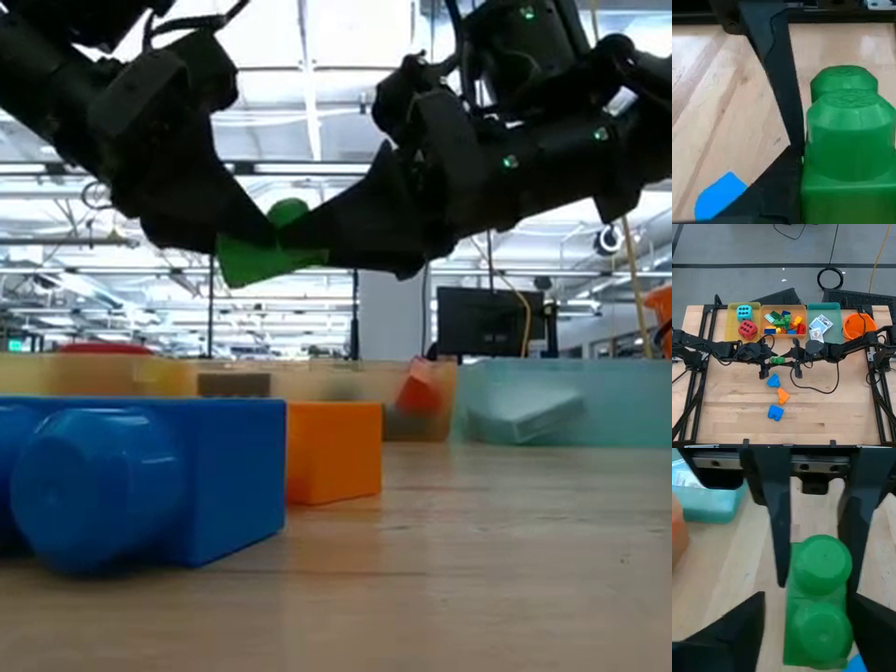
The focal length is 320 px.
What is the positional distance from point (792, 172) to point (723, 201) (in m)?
0.144

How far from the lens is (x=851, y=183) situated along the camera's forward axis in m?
0.086

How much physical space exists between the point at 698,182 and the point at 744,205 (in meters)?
0.214

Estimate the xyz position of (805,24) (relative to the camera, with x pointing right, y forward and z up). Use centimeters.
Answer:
(3.3, 47.8, 13.3)

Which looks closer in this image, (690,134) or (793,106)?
(793,106)

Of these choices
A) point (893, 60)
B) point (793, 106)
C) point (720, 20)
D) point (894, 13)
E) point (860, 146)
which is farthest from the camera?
point (894, 13)

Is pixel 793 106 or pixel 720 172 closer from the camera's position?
pixel 793 106

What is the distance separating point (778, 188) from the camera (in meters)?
0.075

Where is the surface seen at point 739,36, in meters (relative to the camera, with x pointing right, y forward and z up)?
(-0.064, 0.470, 0.111)

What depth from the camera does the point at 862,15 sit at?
46.0 cm

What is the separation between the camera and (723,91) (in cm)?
36.6

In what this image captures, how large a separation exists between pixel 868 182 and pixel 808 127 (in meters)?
0.024

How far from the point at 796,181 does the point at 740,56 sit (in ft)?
1.181

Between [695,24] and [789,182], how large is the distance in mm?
486

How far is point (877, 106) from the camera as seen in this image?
87 millimetres

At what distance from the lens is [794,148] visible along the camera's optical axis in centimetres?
10.5

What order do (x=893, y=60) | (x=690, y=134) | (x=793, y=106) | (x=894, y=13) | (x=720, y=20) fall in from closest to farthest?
(x=793, y=106) → (x=720, y=20) → (x=690, y=134) → (x=893, y=60) → (x=894, y=13)

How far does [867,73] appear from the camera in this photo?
116 mm

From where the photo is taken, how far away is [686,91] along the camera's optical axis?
37.4cm

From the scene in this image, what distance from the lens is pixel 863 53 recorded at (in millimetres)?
397

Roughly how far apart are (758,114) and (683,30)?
0.839ft

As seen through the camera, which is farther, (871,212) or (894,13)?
(894,13)

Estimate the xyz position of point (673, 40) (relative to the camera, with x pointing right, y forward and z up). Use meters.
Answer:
(-0.160, 0.482, 0.106)
